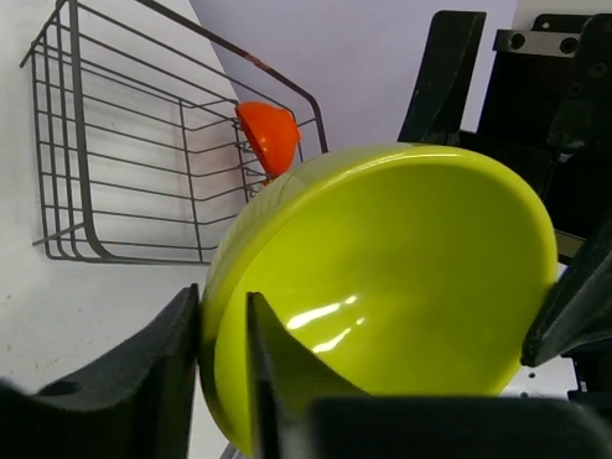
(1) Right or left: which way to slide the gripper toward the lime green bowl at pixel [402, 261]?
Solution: Easy: right.
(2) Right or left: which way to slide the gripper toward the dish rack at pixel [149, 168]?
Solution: Easy: left.
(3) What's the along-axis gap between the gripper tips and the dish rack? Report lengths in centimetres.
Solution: 33.9 cm ahead.
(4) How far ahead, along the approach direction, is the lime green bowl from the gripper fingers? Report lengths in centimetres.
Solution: The lime green bowl: 2.6 cm.
